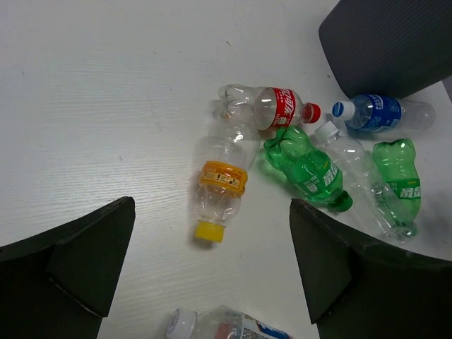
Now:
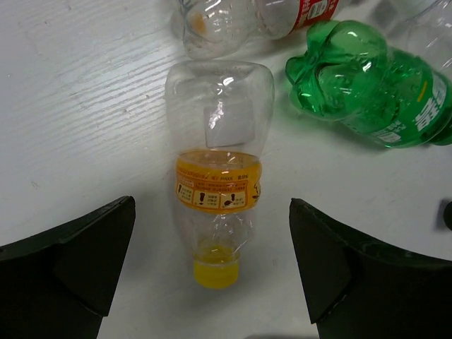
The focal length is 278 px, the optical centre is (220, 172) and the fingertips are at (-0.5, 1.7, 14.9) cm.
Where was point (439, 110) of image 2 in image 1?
[334, 177]
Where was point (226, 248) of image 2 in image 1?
[221, 214]
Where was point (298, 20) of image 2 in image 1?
[273, 122]
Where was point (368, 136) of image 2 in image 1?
[301, 188]
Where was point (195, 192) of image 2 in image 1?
[215, 174]
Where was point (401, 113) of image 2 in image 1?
[316, 172]
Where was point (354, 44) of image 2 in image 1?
[296, 134]
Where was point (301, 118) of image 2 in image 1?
[267, 175]
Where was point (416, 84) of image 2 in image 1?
[322, 159]
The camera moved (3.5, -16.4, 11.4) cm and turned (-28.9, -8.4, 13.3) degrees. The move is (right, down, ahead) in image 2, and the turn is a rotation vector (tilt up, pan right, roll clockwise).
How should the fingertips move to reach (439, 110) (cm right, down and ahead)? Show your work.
In image 1: (334, 177)
Lens distortion: small
Without the rotation = (334, 177) rotated by (28.9, 8.4, -13.3) degrees = (389, -22)
Parallax in y = -22 - 110 = -132 px
Pixels from centre = -22 - 172 = -194 px
Depth = (focal length * move down - pixels from centre * move ahead) / parallax = (278 * (-16.4) - (-194) * 11.4) / (-132) = (-4559.2 - (-2211.6)) / (-132) = -2347.6 / (-132) = 17.8 cm
Right of the camera ≈ 14.2 cm
Down from the camera ≈ -4.0 cm
Offset = (right, down, depth) - fingertips = (14.2, -4.0, 17.8) - (-0.5, 1.7, 14.9) = (14.7, -5.7, 2.9) cm
Between the fingers? no
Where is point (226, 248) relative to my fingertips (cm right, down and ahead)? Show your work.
In image 1: (221, 214)
Lens distortion: small
Without the rotation = (221, 214) rotated by (28.9, 8.4, -13.3) degrees = (257, 63)
Parallax in y = 63 - 248 = -185 px
Pixels from centre = 63 - 172 = -109 px
Depth = (focal length * move down - pixels from centre * move ahead) / parallax = (278 * (-16.4) - (-109) * 11.4) / (-185) = (-4559.2 - (-1242.6)) / (-185) = -3316.6 / (-185) = 17.9 cm
Right of the camera = (x - centre x) * depth / focal length = (226 - 220) * 17.9 / 278 = 0.4 cm
Down from the camera = (y - centre y) * depth / focal length = (248 - 172) * 17.9 / 278 = 4.9 cm
Offset = (right, down, depth) - fingertips = (0.4, 4.9, 17.9) - (-0.5, 1.7, 14.9) = (0.9, 3.2, 3.0) cm
Between the fingers? no
